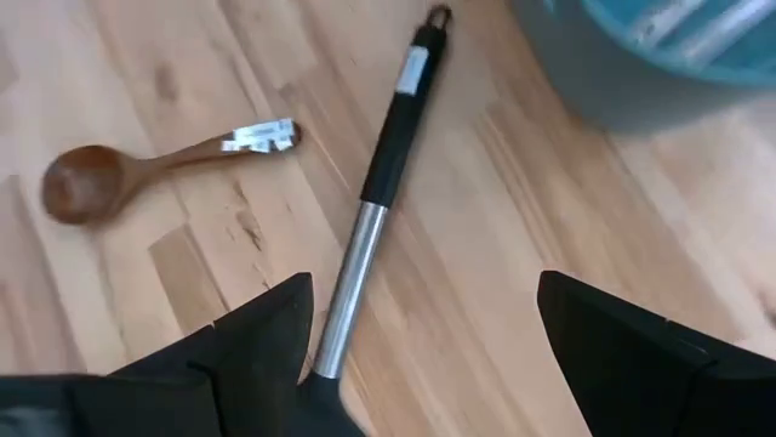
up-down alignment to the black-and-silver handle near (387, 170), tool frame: 3 millimeters up.
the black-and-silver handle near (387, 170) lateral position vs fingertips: 15 millimeters to the left.
